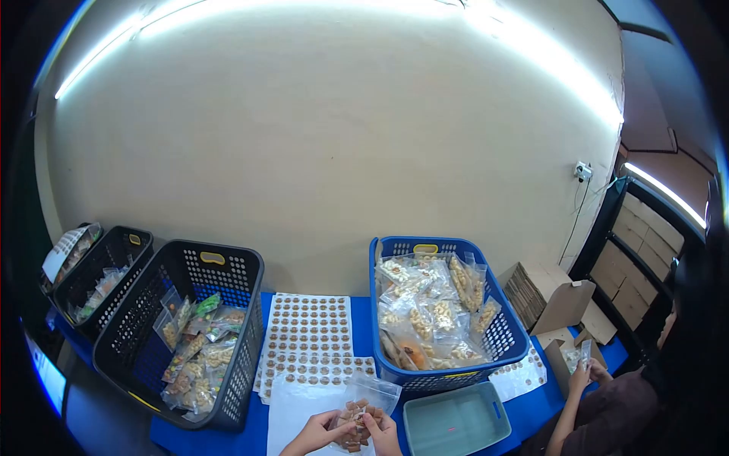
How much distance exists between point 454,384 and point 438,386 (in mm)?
45

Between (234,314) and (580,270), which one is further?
(580,270)

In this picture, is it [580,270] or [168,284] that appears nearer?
[168,284]

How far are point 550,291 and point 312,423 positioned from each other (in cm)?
112.4

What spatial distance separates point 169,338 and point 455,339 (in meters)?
0.95

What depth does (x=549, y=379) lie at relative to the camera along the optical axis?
62.1 cm

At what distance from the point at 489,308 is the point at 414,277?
0.29m

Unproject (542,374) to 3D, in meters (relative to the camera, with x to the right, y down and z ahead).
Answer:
(0.763, 0.626, 0.656)

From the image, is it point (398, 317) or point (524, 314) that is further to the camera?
point (524, 314)

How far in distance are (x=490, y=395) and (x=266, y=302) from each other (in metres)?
0.95

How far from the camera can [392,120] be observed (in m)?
0.72

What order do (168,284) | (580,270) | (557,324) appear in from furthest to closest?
(580,270)
(557,324)
(168,284)

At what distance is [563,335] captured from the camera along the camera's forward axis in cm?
83.3

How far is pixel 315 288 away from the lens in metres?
0.97

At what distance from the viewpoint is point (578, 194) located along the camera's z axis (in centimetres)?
82.8

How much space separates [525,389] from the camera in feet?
2.00

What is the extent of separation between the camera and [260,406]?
1.661 feet

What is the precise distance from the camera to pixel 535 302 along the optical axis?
0.88 m

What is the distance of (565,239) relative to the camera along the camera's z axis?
1.01 metres

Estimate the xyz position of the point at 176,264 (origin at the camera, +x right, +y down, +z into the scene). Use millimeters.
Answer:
(-1276, 222, 1146)

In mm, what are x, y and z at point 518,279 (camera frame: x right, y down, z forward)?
(802, 258, 1043)

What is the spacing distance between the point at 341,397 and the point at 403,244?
1.964ft

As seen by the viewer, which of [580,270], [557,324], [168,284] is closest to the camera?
[168,284]
